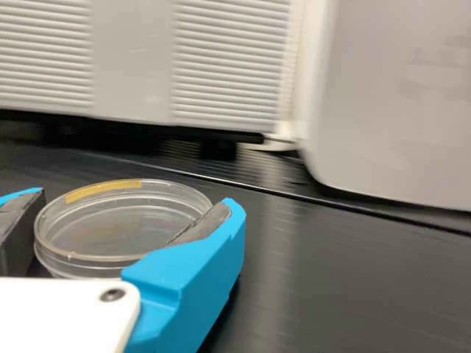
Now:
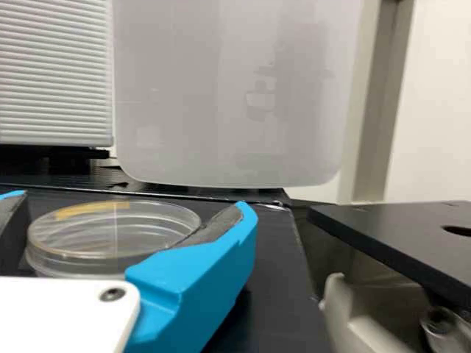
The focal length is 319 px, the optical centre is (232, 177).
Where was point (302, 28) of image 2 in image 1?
out of view
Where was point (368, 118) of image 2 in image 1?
out of view
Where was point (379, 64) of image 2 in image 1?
out of view
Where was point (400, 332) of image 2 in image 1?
out of view
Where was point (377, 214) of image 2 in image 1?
out of view
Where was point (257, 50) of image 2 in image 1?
out of view
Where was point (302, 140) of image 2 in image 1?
out of view
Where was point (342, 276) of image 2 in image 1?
out of view
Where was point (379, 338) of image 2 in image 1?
out of view
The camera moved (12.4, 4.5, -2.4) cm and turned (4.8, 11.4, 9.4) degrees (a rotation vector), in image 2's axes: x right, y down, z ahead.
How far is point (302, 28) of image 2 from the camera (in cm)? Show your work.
In image 1: out of view, so can't triangulate
Estimated depth ≈ 30.2 cm
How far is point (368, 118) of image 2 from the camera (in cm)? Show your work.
In image 1: out of view, so can't triangulate
Estimated depth ≈ 23.7 cm
